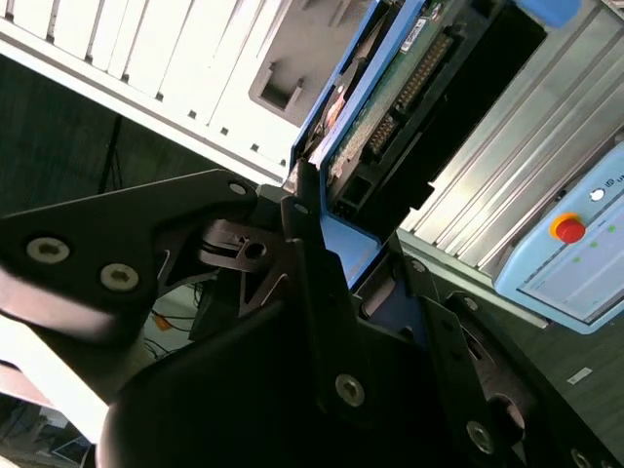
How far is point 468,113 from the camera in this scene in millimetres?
123

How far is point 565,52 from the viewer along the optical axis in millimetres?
407

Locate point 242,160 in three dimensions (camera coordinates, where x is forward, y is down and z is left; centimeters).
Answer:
(47.2, -8.6, 8.4)

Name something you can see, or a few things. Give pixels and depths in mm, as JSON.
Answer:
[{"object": "disk", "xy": [400, 108], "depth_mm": 126}]

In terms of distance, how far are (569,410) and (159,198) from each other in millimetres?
115

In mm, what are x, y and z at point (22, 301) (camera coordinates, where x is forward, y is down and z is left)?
(65, 12, 49)

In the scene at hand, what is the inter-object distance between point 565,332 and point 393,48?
81.44 inches

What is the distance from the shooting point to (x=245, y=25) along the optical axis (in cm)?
39.6

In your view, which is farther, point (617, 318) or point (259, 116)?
point (617, 318)

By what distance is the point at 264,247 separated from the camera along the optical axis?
112mm

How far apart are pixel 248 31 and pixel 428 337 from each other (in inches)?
15.53

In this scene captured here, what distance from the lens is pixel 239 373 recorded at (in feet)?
0.221

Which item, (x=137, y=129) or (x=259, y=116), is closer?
(x=259, y=116)

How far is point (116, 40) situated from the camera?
0.402 meters

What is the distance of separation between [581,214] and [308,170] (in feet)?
1.484

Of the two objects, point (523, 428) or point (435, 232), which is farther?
point (435, 232)

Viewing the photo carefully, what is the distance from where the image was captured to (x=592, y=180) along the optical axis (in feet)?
1.447

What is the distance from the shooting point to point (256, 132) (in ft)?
1.488
